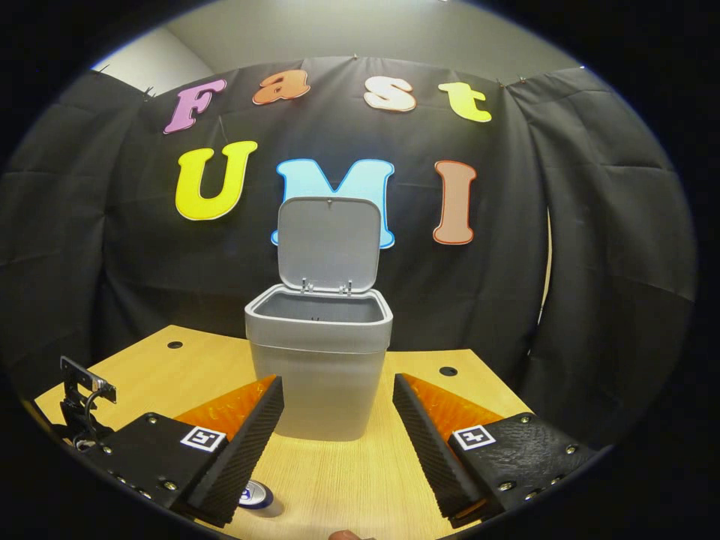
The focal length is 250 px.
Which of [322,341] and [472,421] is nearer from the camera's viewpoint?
[472,421]

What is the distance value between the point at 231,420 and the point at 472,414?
11.6 centimetres

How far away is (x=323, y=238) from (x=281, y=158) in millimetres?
395

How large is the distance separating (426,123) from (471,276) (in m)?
0.587

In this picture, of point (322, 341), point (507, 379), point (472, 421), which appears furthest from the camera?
point (507, 379)

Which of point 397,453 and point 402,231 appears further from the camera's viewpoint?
point 402,231

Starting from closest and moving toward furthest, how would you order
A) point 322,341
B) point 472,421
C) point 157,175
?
1. point 472,421
2. point 322,341
3. point 157,175

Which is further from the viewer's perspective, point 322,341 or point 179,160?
point 179,160

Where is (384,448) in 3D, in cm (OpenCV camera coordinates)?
(5.1, 34.0, 29.7)

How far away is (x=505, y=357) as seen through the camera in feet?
2.361

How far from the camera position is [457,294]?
2.401 ft

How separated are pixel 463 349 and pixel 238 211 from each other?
0.916m

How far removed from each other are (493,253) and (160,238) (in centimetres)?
113.6

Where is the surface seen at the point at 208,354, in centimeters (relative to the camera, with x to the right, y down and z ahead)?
(-44.6, 28.4, 56.4)

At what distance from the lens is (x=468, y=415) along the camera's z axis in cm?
8.7

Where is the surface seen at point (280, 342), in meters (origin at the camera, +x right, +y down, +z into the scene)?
(-0.094, 0.099, 0.265)

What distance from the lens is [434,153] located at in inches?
24.95

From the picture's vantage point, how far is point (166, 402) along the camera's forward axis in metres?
0.287

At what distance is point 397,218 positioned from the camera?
25.76 inches

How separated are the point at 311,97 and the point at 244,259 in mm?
664

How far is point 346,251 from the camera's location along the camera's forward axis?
0.447 m

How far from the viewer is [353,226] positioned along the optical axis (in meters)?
0.431

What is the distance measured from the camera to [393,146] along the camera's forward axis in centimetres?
62.6
